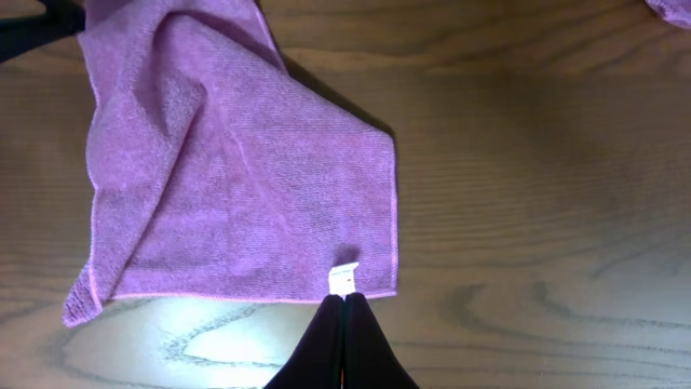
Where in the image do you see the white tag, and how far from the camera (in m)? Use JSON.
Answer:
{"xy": [343, 277], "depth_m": 0.282}

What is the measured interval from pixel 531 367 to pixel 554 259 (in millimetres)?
98

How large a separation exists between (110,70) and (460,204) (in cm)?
29.0

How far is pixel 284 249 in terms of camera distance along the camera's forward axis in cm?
28.0

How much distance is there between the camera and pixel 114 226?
0.25 meters

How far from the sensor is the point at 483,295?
0.30m

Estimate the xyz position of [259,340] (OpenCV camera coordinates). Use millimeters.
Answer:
(-68, 123, 290)

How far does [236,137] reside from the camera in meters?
0.26

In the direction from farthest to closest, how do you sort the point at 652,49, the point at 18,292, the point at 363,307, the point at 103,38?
the point at 652,49, the point at 18,292, the point at 103,38, the point at 363,307

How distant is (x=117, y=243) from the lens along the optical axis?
253 millimetres

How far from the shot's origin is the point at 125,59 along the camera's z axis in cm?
22.7

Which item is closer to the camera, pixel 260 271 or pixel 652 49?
pixel 260 271

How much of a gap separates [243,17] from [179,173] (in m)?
0.13

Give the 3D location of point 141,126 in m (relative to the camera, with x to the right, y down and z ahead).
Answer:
(-0.135, -0.044, 0.235)

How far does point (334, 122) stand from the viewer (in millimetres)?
262

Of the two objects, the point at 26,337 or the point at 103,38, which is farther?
the point at 26,337

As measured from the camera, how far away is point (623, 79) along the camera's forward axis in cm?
30.3

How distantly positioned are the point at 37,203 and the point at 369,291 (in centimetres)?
27.2
